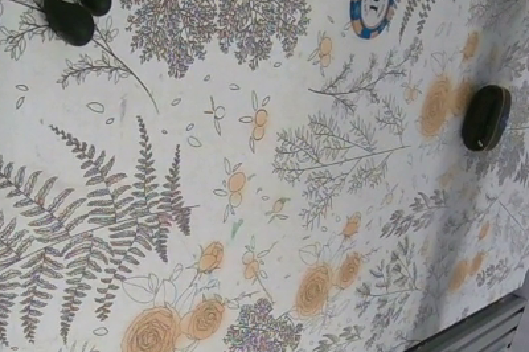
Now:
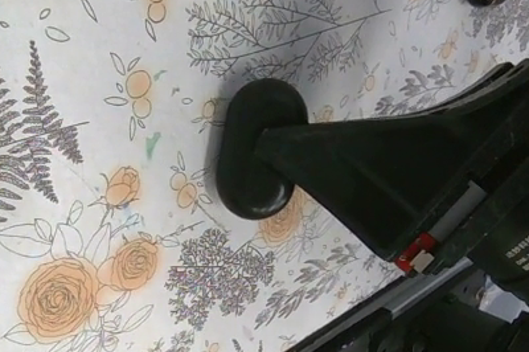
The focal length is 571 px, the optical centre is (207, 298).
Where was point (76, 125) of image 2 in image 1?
[191, 207]
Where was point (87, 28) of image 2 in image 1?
[213, 139]
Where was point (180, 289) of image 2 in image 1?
[232, 344]
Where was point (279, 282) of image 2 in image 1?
[302, 350]
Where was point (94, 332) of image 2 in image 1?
out of view
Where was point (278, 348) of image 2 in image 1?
out of view
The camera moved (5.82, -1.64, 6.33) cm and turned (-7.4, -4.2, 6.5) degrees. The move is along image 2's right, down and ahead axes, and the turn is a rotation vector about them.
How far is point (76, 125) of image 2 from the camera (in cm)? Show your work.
In image 1: (191, 207)
Lens distortion: small
Corrected for the turn = (191, 207) rotated by (7.4, 4.2, -6.5) degrees = (218, 130)
Disparity in x = 218 − 76 = 142 px
Pixels from centre = 218 − 207 = 11 px
Depth = (focal length × move right − pixels from centre × move ahead) / disparity = (571 × 5.82 − 11 × 6.33) / 142 = (3323.22 − 69.63) / 142 = 3253.59 / 142 = 22.9 cm
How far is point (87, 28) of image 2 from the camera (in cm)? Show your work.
In image 1: (213, 139)
Lens distortion: small
Corrected for the turn = (213, 139) rotated by (7.4, 4.2, -6.5) degrees = (233, 54)
Disparity in x = 233 − 87 = 146 px
Pixels from centre = 233 − 207 = 26 px
Depth = (focal length × move right − pixels from centre × move ahead) / disparity = (571 × 5.82 − 26 × 6.33) / 146 = (3323.22 − 164.58) / 146 = 3158.64 / 146 = 21.6 cm
